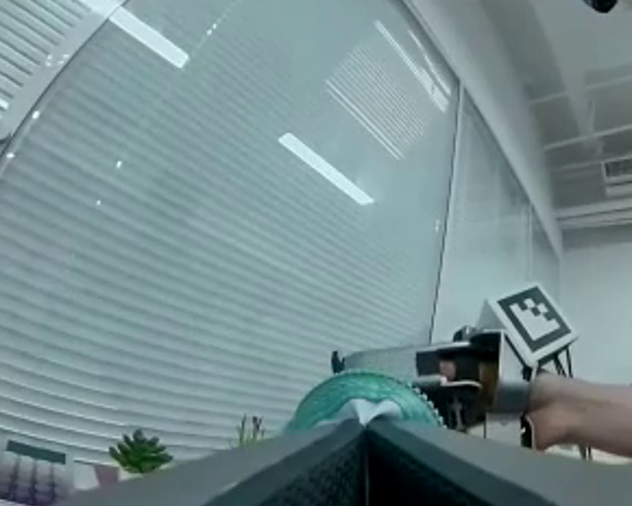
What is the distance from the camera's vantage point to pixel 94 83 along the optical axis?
444 mm

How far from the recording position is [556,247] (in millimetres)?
2439

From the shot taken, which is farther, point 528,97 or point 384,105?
point 528,97

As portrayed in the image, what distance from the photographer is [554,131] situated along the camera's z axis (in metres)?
2.29

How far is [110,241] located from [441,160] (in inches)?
41.20

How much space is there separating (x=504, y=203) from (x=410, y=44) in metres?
0.96

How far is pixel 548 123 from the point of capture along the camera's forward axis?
2.25 metres

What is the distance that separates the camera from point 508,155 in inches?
64.33

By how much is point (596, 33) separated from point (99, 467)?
2.98m

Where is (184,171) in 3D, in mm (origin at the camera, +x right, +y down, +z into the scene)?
(-228, -139, 545)

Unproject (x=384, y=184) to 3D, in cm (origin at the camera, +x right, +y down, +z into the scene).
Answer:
(18.9, -19.2, 88.6)

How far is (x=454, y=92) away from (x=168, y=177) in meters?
1.25

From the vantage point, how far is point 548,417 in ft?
0.67

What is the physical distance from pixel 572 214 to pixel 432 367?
122.89 inches

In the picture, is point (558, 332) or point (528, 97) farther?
point (528, 97)

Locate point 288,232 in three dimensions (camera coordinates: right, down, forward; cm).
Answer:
(-5.6, -4.2, 67.5)

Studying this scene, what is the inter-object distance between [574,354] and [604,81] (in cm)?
218.7

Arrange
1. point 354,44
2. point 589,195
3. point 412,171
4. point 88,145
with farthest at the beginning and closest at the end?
point 589,195, point 412,171, point 354,44, point 88,145

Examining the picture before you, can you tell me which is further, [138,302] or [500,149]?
[500,149]

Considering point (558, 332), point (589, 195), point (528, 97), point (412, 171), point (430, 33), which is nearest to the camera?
point (558, 332)

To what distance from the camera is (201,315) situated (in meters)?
0.55

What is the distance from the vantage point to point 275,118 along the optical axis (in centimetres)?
67.2

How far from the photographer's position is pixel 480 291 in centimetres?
123.1
